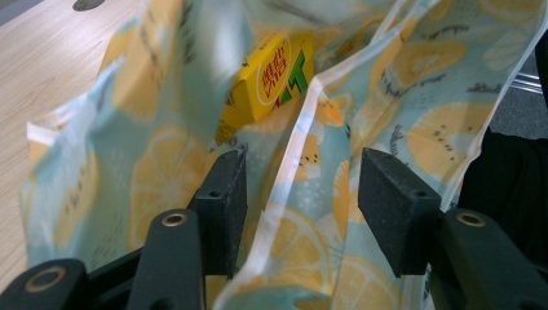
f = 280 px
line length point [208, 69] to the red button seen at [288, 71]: not in this picture
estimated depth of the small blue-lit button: not in the image
